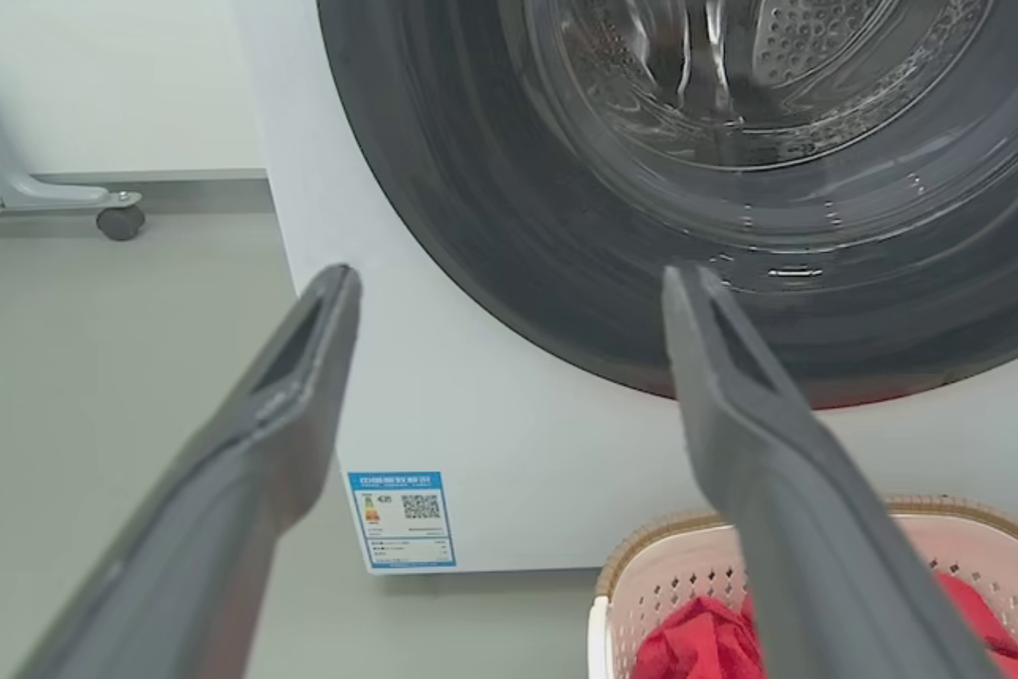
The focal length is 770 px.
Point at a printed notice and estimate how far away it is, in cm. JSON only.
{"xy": [396, 496], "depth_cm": 57.2}
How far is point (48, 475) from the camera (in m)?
0.75
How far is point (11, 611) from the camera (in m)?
0.62
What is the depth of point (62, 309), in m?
0.99
